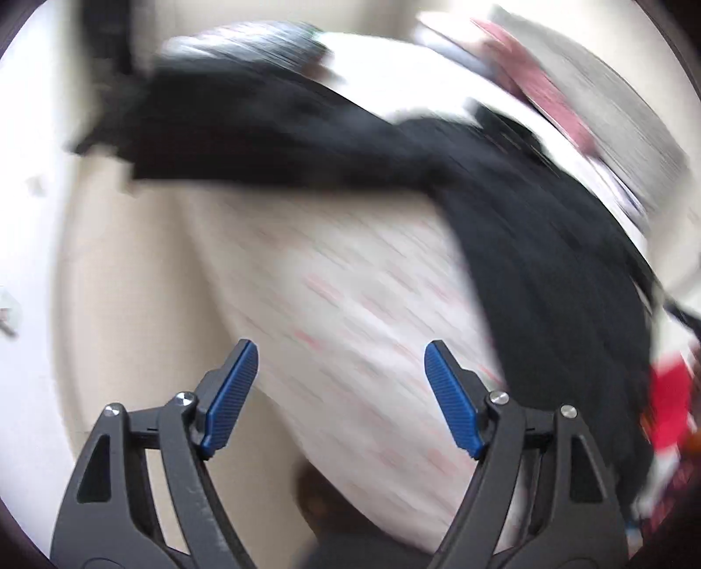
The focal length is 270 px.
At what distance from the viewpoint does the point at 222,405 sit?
7.5 centimetres

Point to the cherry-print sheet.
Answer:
(350,315)

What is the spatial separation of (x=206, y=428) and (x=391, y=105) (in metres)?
0.621

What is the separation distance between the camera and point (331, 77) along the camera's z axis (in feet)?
1.806

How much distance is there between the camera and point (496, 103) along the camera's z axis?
0.758m

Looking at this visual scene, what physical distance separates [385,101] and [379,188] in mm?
356

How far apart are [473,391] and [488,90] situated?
1.355m

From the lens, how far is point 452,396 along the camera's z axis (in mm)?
84

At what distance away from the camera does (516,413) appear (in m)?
0.062

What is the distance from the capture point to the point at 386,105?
1.599 feet

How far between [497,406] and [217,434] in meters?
0.090

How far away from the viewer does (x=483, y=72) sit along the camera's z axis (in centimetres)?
104.9

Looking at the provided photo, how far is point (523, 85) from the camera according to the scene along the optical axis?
93.6cm

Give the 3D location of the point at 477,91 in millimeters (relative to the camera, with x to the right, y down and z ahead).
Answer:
(557, -754, 792)

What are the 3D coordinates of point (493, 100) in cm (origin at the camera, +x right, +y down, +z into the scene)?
(60.6, -69.9, 76.9)
